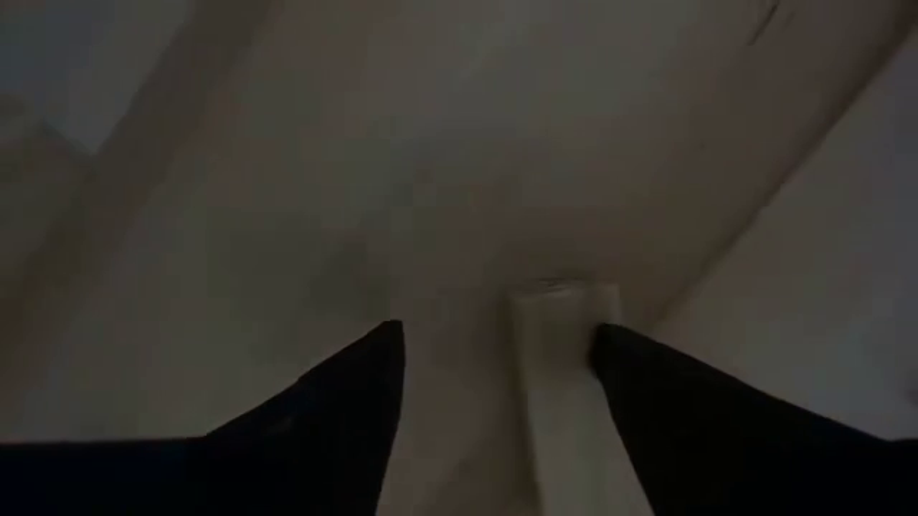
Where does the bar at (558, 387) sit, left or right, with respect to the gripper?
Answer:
right
